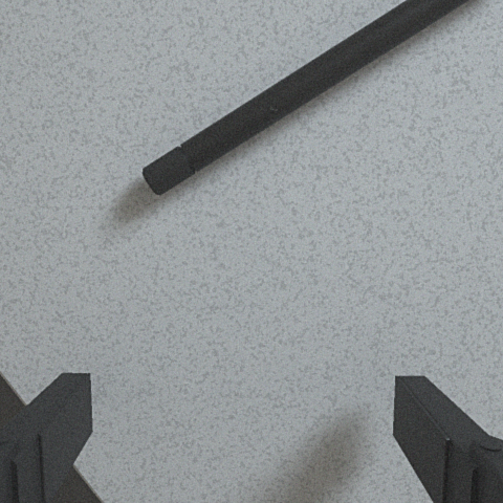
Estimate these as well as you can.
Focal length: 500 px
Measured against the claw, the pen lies right.
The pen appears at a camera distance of 15.0 centimetres.
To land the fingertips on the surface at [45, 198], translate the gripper 6.5 centimetres left, 6.4 centimetres up and 1.3 centimetres forward.
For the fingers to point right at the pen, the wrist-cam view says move up.
